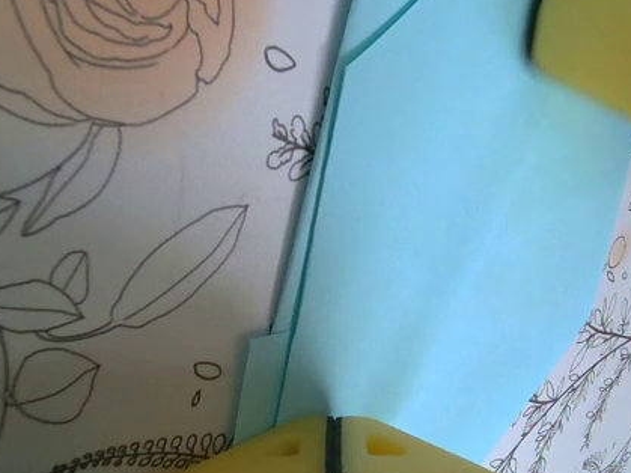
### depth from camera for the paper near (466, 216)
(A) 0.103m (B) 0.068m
A

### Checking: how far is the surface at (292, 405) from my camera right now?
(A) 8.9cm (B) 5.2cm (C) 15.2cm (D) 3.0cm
A

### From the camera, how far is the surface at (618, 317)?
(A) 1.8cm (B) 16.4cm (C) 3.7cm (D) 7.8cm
B

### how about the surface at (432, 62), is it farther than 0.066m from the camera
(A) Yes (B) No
A

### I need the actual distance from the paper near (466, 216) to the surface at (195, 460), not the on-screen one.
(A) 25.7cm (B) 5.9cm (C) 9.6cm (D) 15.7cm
B

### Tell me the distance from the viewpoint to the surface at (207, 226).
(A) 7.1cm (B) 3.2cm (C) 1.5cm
A

